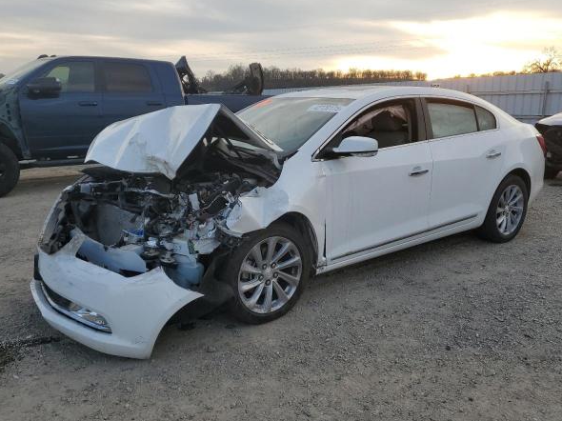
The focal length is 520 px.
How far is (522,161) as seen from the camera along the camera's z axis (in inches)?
214

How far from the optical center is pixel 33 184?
9383 mm

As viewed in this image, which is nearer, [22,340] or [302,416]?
[302,416]

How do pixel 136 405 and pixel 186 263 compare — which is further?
pixel 186 263

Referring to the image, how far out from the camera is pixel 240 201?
11.2 ft

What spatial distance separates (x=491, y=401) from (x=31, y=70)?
25.8 feet

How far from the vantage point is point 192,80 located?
32.7 ft

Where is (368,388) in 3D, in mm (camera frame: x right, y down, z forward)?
(494, 1007, 2931)

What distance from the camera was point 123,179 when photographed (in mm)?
3928

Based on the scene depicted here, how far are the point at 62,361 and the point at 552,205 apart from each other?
6.74 metres

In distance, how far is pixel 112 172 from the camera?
4.00 meters

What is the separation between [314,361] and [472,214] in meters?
2.69

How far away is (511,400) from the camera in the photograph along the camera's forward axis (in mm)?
2804

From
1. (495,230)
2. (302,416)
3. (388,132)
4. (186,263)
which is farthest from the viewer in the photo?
(495,230)

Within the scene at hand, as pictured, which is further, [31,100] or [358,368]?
[31,100]

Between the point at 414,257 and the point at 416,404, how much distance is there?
8.05 feet

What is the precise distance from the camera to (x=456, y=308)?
396cm

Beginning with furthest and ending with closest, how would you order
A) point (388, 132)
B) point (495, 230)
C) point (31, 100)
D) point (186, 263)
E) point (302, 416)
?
point (31, 100), point (495, 230), point (388, 132), point (186, 263), point (302, 416)

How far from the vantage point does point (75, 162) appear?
837 centimetres

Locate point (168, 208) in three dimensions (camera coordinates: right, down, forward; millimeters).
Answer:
(-771, -17, 3540)

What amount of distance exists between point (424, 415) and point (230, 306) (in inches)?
55.5

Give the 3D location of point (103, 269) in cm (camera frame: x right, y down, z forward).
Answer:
(-110, 36, 321)

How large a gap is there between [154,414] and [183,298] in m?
0.67
